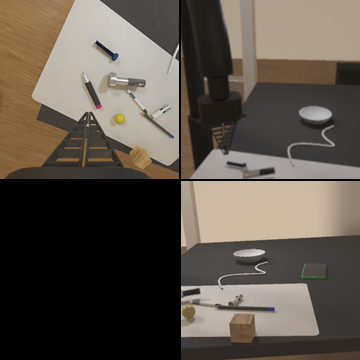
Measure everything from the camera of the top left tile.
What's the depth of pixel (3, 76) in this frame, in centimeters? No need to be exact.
98 cm
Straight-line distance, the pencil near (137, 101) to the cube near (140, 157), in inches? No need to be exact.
7 in
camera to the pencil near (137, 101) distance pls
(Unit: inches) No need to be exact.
10 in
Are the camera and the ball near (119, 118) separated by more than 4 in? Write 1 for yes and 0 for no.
1
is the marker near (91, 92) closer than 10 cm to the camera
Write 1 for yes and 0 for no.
0
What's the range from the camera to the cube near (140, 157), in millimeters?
279 mm
